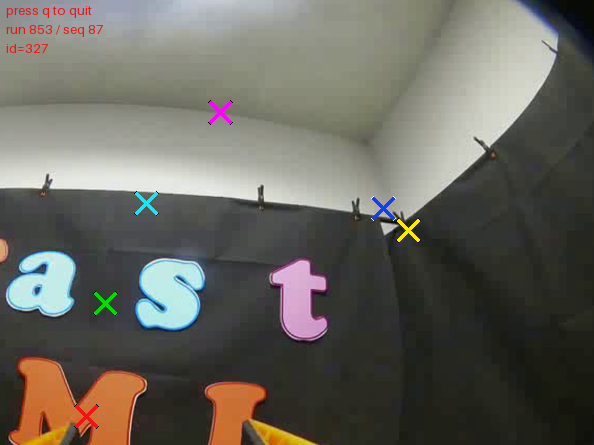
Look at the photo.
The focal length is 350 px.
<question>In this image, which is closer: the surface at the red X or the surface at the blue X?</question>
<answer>the surface at the red X</answer>
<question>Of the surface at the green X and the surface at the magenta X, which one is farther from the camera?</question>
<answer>the surface at the magenta X</answer>
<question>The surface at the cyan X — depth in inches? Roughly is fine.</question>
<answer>about 38 inches</answer>
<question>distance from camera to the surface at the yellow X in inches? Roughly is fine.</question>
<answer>about 43 inches</answer>
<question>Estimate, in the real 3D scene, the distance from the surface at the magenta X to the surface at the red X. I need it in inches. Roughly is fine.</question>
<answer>about 83 inches</answer>
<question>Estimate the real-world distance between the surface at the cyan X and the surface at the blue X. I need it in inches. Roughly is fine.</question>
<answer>about 63 inches</answer>
